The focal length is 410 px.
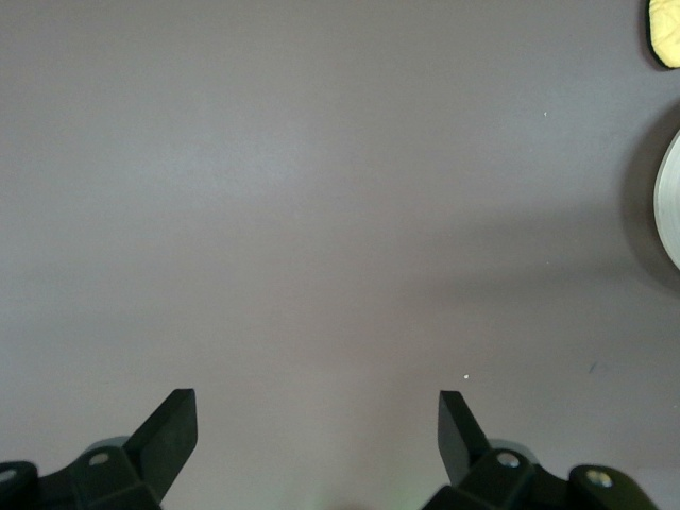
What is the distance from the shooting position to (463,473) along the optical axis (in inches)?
4.70

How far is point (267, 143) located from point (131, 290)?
312 mm

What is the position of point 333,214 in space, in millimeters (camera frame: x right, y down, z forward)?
(-15, -66, 597)

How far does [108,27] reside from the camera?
22.48 inches

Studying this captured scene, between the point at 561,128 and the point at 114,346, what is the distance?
746mm

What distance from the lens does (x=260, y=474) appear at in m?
0.68

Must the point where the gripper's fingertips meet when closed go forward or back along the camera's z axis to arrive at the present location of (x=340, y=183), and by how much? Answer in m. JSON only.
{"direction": "forward", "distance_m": 0.424}

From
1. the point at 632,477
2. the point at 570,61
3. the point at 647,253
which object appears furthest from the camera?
the point at 632,477

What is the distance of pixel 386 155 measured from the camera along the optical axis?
577 millimetres

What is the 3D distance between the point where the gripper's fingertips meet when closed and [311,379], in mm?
499

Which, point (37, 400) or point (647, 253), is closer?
point (647, 253)

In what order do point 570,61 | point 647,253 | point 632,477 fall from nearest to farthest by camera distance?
point 570,61, point 647,253, point 632,477

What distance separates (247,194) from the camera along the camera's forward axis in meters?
0.60

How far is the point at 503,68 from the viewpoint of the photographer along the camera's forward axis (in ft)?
1.80

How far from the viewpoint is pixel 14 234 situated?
0.63 meters

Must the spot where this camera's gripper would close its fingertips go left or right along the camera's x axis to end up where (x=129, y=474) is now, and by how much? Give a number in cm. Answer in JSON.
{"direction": "left", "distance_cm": 4.5}

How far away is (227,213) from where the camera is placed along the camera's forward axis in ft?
1.99

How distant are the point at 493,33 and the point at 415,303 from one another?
1.260 feet

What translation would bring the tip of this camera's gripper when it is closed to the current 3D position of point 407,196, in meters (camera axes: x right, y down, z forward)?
(0.101, -0.152, 0.421)

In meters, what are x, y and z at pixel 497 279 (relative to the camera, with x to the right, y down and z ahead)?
(0.226, 0.030, 0.601)

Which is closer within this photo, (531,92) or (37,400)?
(531,92)

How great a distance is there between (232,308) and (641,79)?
2.148 ft

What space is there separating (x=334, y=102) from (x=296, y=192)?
0.14m

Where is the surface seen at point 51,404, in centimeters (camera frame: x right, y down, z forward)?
(-48.8, 24.2, 68.2)

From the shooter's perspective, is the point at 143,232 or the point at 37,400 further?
the point at 37,400

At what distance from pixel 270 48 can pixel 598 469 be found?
0.60 m

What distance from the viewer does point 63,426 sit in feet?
2.26
